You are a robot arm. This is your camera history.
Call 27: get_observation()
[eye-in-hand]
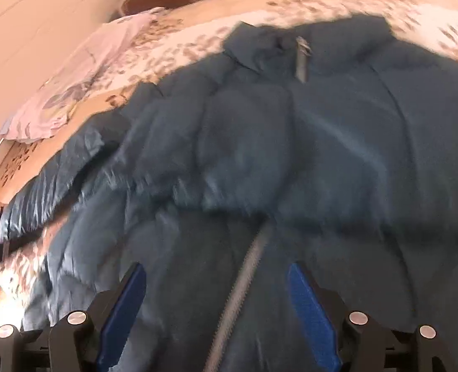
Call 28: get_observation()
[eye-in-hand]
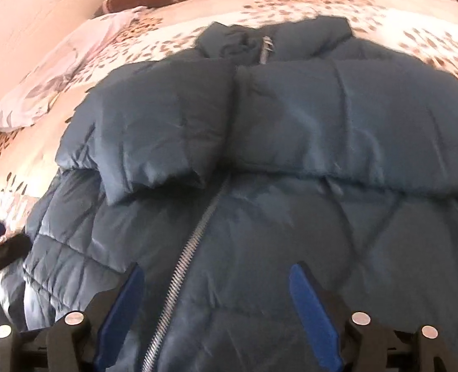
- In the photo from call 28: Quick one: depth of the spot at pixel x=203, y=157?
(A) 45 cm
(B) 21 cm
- B
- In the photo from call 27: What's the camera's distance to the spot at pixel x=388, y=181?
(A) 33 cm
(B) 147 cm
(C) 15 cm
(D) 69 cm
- C
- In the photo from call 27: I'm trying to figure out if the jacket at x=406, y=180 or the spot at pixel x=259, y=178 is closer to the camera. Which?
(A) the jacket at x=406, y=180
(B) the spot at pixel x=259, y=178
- A
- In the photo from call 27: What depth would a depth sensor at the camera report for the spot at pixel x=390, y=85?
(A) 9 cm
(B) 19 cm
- B
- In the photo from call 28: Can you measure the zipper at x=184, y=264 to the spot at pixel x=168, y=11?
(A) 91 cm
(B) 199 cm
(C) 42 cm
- A
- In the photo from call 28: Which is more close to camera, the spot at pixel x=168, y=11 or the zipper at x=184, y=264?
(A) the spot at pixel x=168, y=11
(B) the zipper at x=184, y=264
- B
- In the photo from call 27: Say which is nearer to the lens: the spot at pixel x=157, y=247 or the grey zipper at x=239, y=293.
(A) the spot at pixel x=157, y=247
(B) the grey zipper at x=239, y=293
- B
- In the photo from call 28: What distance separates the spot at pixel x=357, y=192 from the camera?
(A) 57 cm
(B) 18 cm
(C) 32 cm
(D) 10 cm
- B
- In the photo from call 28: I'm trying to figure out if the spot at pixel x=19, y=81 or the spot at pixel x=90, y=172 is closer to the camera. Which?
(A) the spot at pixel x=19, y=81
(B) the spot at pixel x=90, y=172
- B
